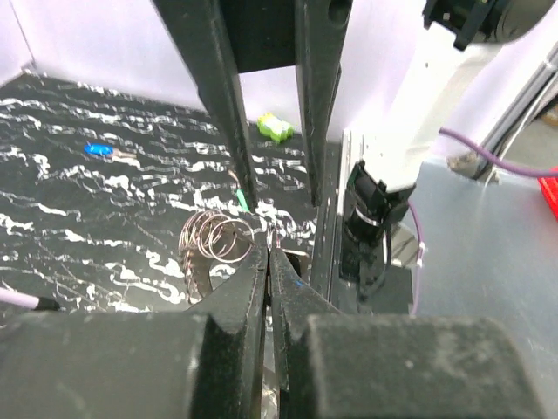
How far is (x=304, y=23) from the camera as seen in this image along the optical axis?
0.119 meters

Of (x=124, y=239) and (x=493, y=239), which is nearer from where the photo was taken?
(x=124, y=239)

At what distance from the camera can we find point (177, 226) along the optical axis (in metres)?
0.542

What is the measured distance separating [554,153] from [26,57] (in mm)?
2379

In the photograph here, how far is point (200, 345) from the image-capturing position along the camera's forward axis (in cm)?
3.2

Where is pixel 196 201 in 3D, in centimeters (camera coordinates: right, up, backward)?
(-12.9, 1.9, -58.2)

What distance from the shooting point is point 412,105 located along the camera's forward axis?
1.233 ft

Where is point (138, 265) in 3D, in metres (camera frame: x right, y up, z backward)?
(-0.192, -0.076, -0.487)

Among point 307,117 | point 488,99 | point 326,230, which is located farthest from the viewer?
point 488,99

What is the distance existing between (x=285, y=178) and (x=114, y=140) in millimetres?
336

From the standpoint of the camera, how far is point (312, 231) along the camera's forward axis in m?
0.576

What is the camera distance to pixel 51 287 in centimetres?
44.7

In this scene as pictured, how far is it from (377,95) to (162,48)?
0.458 m

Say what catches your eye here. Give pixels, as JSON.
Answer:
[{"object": "keyring", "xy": [216, 238]}]

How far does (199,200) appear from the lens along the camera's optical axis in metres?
0.584

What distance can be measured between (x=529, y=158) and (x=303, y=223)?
1.784 metres

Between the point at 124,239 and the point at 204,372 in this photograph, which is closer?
the point at 204,372

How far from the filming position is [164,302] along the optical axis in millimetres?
457
